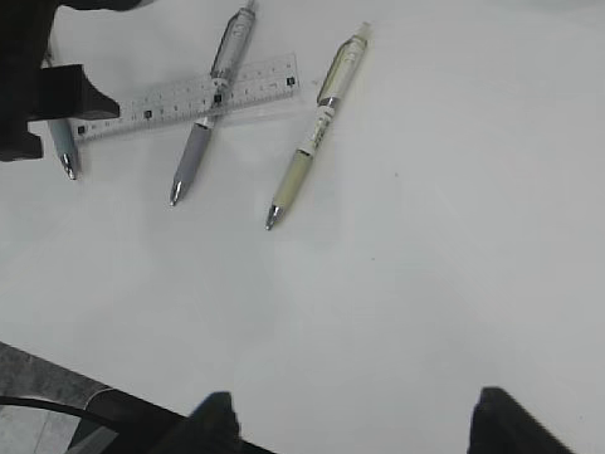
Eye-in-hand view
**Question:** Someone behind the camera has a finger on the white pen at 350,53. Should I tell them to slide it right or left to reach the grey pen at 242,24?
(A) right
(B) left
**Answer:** (B) left

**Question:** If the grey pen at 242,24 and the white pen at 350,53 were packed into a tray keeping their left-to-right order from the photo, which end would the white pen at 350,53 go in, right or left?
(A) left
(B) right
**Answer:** (B) right

